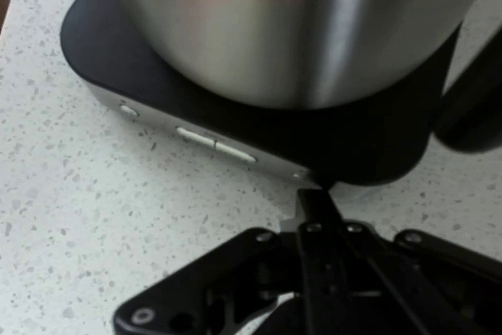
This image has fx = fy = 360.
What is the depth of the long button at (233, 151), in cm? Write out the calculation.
Physical size ≈ 2.1 cm
Opposite edges: (215, 145), (257, 161)
Size in the image = √((257 - 215)² + (161 - 145)²) = 45 px
Depth = focal length · physical size / size in the image = 360 · 2.1 / 45 = 16.8 cm
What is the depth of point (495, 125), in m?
0.081
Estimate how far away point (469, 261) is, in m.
0.108
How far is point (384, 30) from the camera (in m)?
0.109
